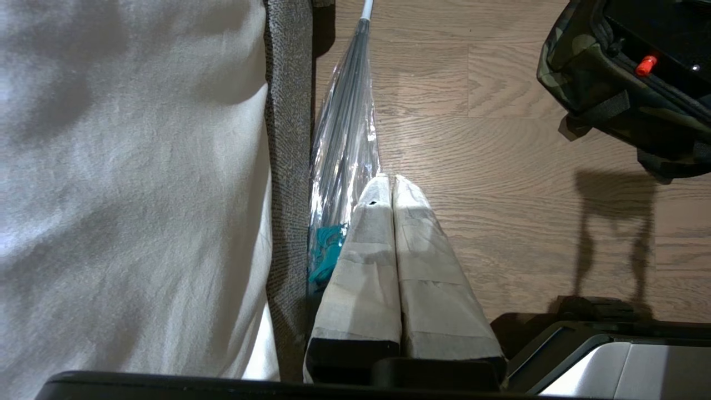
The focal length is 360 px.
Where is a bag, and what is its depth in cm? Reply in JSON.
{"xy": [628, 104], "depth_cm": 50.3}
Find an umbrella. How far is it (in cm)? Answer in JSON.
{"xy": [344, 154], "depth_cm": 58.6}
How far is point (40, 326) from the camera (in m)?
0.094
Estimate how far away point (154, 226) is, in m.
0.136
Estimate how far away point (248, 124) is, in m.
0.233
